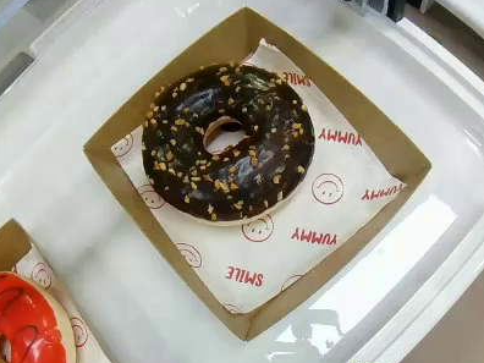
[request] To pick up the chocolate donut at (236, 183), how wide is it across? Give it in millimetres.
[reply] 90 mm.
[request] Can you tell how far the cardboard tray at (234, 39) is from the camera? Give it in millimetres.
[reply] 238 mm.
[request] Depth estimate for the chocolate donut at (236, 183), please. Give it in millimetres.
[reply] 215 mm.
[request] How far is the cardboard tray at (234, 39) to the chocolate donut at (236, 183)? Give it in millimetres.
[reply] 93 mm.
